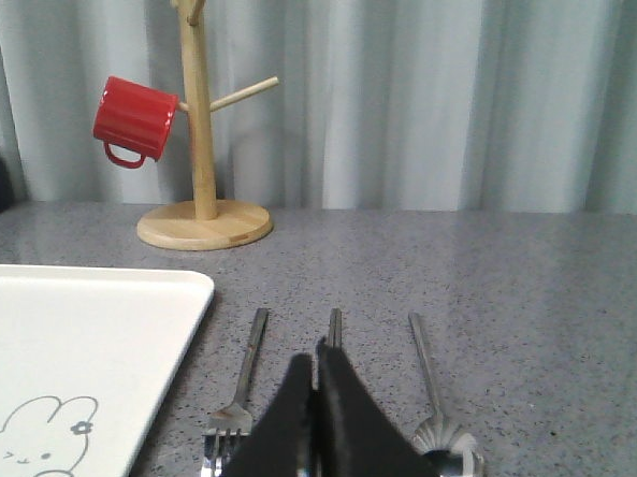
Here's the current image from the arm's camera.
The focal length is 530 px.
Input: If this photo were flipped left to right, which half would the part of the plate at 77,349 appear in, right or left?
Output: right
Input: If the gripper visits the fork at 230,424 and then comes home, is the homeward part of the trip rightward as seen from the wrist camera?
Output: yes
